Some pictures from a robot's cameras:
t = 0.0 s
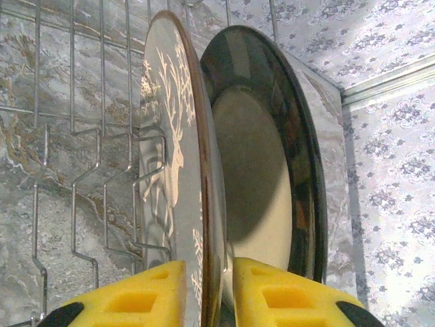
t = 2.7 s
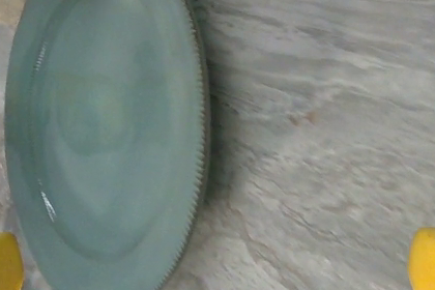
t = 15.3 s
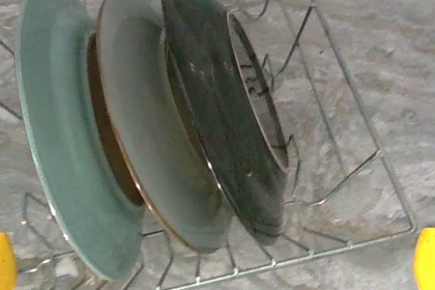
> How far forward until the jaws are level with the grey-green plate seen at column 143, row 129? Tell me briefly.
135 millimetres along the approach axis.
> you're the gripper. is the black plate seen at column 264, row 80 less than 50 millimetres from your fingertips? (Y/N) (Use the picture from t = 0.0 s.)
N
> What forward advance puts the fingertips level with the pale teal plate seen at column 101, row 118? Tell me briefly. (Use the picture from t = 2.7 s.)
The pale teal plate seen at column 101, row 118: 156 millimetres.
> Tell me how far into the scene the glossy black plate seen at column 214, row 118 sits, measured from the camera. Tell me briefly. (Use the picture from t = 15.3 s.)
Roughly 233 millimetres from the viewpoint.
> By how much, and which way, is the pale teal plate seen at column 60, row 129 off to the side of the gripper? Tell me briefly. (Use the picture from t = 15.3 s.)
Probably 83 millimetres to the left.
